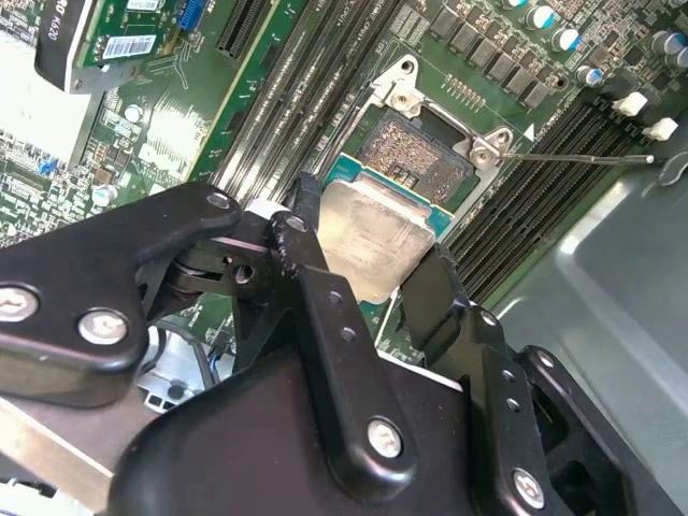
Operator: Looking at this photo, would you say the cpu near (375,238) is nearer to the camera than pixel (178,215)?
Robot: nope
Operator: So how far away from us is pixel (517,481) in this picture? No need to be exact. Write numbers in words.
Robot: three inches
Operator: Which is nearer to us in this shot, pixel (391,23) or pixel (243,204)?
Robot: pixel (391,23)
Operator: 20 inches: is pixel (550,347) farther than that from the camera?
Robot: nope
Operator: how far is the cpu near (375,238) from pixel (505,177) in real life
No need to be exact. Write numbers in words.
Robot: four inches
